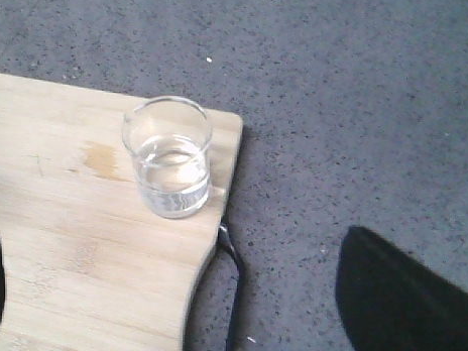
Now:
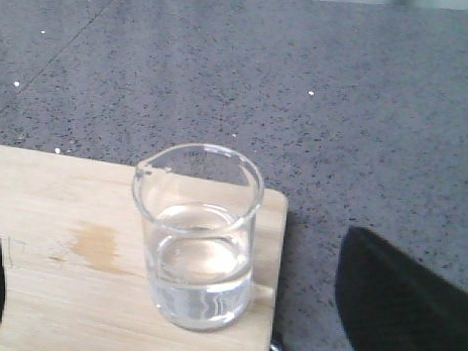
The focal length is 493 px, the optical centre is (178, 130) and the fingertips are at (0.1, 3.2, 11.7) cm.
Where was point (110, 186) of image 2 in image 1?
[108, 112]
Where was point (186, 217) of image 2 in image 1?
[162, 144]
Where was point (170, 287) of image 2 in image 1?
[152, 193]
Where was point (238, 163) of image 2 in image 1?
[198, 111]
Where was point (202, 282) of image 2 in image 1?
[173, 190]
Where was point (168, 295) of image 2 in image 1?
[151, 198]
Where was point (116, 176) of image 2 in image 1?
[113, 103]
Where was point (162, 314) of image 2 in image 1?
[148, 208]
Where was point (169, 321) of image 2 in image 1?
[153, 212]
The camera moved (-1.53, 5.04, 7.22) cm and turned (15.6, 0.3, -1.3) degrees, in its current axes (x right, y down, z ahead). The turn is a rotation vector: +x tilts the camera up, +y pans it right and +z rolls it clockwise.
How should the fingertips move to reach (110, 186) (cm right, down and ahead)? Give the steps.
In image 1: (108, 112)
Lens distortion: small
Corrected for the turn = (108, 112) rotated by (-15.6, -0.3, 1.3) degrees = (102, 247)
Parallax in y = 247 - 186 = 61 px
Pixels from centre = 247 - 130 = 117 px
Depth = (focal length × move down - pixels from centre × move ahead) / parallax = (493 × 5.04 - 117 × 7.22) / 61 = (2484.72 - 844.74) / 61 = 1639.98 / 61 = 26.9 cm
Right of the camera = (x - centre x) × depth / focal length = (110 - 178) × 26.9 / 493 = -3.7 cm
Down from the camera = (y - centre y) × depth / focal length = (186 - 130) × 26.9 / 493 = 3.1 cm
From the fingertips = (right, down, depth) - fingertips = (-3.7, 3.1, 26.9) - (0.1, 3.2, 11.7) = (-3.8, -0.1, 15.2) cm
Between the fingers? no
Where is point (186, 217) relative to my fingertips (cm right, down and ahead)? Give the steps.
In image 1: (162, 144)
Lens distortion: small
Corrected for the turn = (162, 144) rotated by (-15.6, -0.3, 1.3) degrees = (157, 282)
Parallax in y = 282 - 217 = 65 px
Pixels from centre = 282 - 130 = 152 px
Depth = (focal length × move down - pixels from centre × move ahead) / parallax = (493 × 5.04 - 152 × 7.22) / 65 = (2484.72 - 1097.44) / 65 = 1387.28 / 65 = 21.3 cm
Right of the camera = (x - centre x) × depth / focal length = (186 - 178) × 21.3 / 493 = 0.3 cm
Down from the camera = (y - centre y) × depth / focal length = (217 - 130) × 21.3 / 493 = 3.8 cm
From the fingertips = (right, down, depth) - fingertips = (0.3, 3.8, 21.3) - (0.1, 3.2, 11.7) = (0.2, 0.6, 9.6) cm
Between the fingers? no
